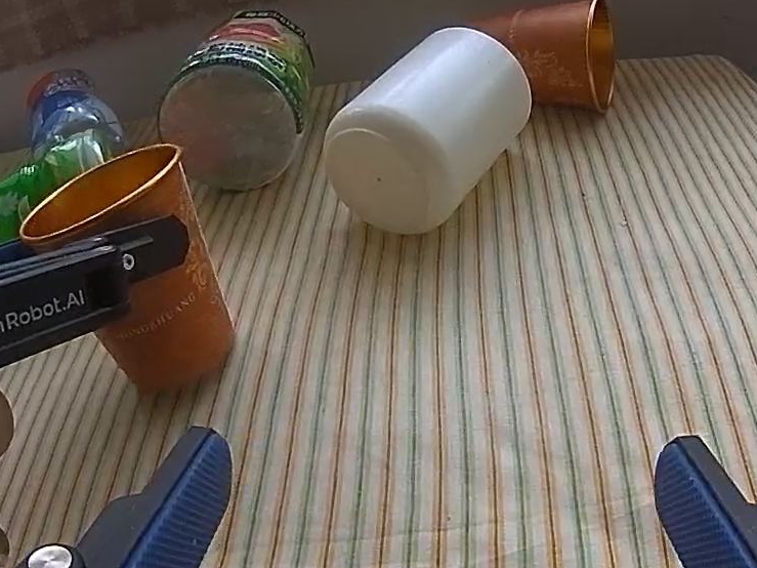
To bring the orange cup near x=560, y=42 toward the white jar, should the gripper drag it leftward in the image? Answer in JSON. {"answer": "yes"}
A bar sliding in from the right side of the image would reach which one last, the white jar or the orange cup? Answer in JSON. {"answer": "the white jar"}
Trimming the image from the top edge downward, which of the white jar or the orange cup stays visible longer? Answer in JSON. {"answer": "the white jar"}
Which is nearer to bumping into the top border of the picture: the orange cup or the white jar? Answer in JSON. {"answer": "the orange cup"}
